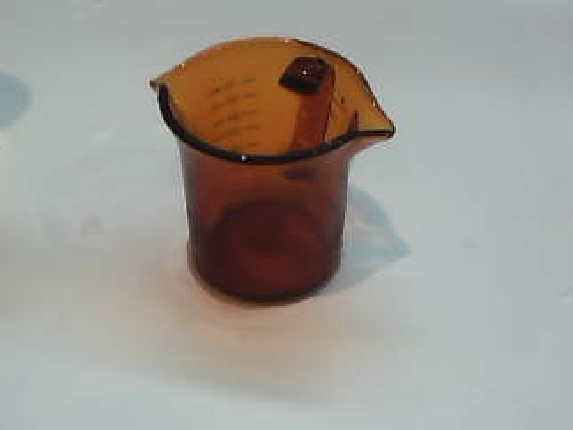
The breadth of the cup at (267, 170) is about 2 inches.
